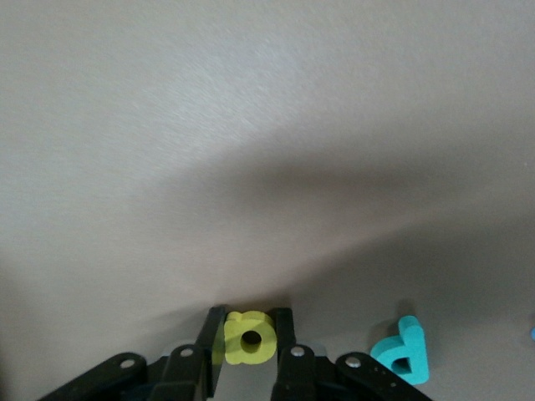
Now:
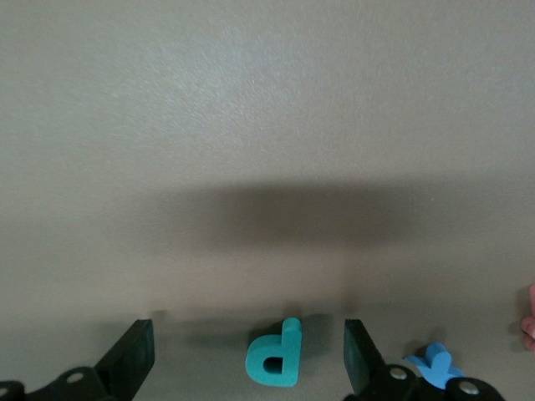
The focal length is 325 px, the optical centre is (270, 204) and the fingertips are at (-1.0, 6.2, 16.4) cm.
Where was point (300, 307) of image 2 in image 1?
[411, 303]
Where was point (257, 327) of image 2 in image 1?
[375, 331]
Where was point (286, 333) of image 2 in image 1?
[406, 333]
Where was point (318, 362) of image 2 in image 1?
[443, 353]
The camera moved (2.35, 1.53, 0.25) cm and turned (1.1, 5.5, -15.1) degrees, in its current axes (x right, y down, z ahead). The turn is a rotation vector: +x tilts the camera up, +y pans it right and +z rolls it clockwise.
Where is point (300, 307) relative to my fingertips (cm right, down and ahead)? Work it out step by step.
Same point in image 1: (411, 303)
Lens distortion: small
Corrected for the turn = (411, 303) rotated by (-1.1, -5.5, 15.1) degrees = (346, 335)
Shift in x = 346 - 300 = 46 px
Pixels from centre = 346 - 270 = 76 px
Depth = (focal length × move right - pixels from centre × move ahead) / shift = (325 × 2.35 - 76 × 0.25) / 46 = (763.75 - 19) / 46 = 744.75 / 46 = 16.2 cm
Right of the camera = (x - centre x) × depth / focal length = (300 - 270) × 16.2 / 325 = 1.5 cm
Down from the camera = (y - centre y) × depth / focal length = (307 - 204) × 16.2 / 325 = 5.1 cm
From the fingertips = (right, down, depth) - fingertips = (1.5, 5.1, 16.2) - (-1.0, 6.2, 16.4) = (2.5, -1.1, -0.2) cm
Between the fingers? maybe
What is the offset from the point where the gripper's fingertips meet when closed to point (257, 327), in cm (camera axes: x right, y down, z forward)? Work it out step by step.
Same point in image 1: (375, 331)
Lens distortion: small
Corrected for the turn = (375, 331) rotated by (-1.1, -5.5, 15.1) degrees = (306, 354)
Shift in x = 306 - 257 = 49 px
Pixels from centre = 306 - 270 = 36 px
Depth = (focal length × move right - pixels from centre × move ahead) / shift = (325 × 2.35 - 36 × 0.25) / 49 = (763.75 - 9) / 49 = 754.75 / 49 = 15.4 cm
Right of the camera = (x - centre x) × depth / focal length = (257 - 270) × 15.4 / 325 = -0.6 cm
Down from the camera = (y - centre y) × depth / focal length = (327 - 204) × 15.4 / 325 = 5.8 cm
From the fingertips = (right, down, depth) - fingertips = (-0.6, 5.8, 15.4) - (-1.0, 6.2, 16.4) = (0.4, -0.4, -1.0) cm
Between the fingers? yes
